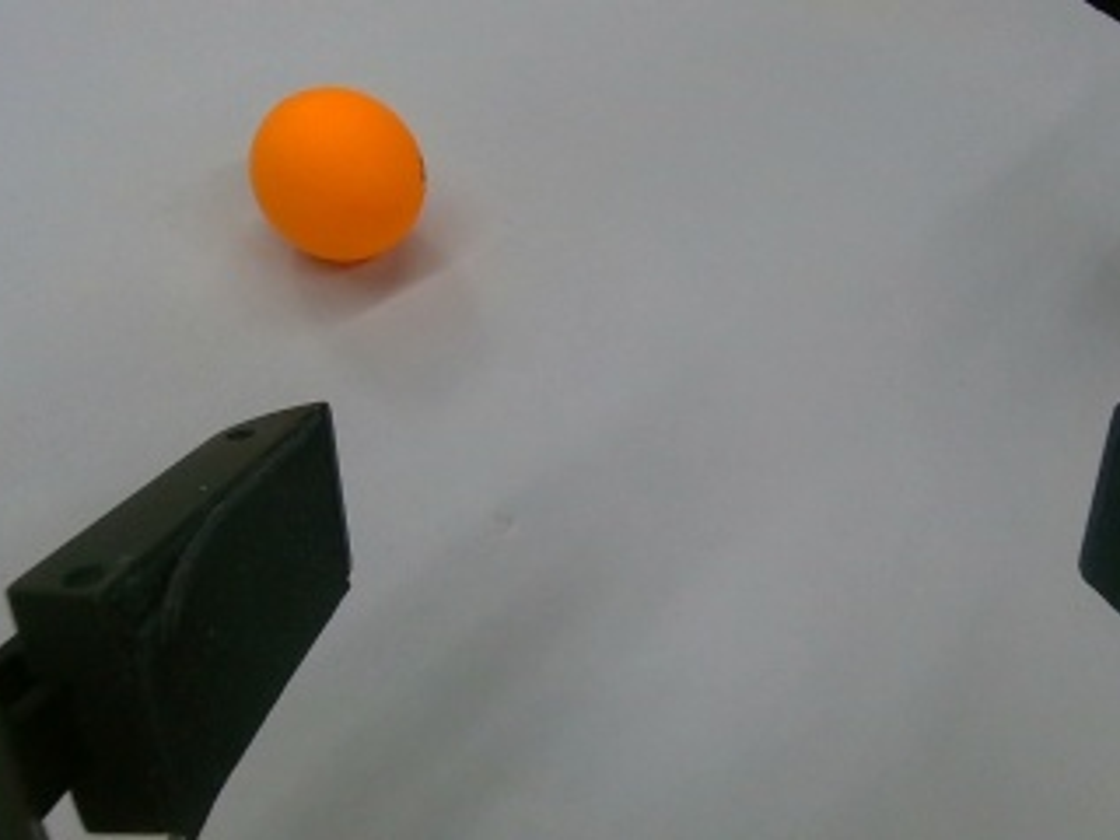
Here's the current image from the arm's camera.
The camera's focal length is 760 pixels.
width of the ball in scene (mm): 39
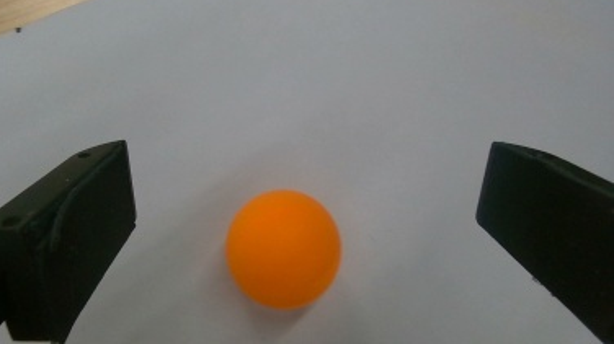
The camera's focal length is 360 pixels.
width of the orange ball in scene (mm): 40
